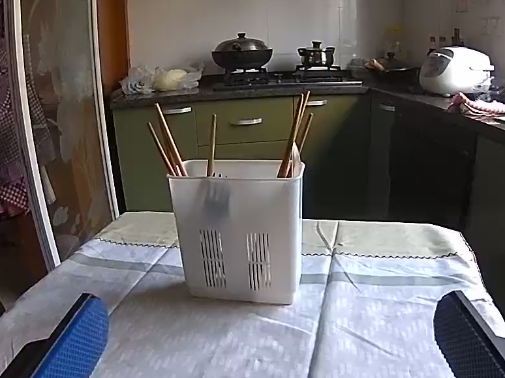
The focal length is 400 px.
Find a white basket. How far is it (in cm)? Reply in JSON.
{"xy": [238, 219], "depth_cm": 41.7}
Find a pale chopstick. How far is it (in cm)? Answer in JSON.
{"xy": [173, 157], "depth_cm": 42.9}
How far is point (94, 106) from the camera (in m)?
1.62
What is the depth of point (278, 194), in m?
0.40
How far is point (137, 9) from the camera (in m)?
2.10
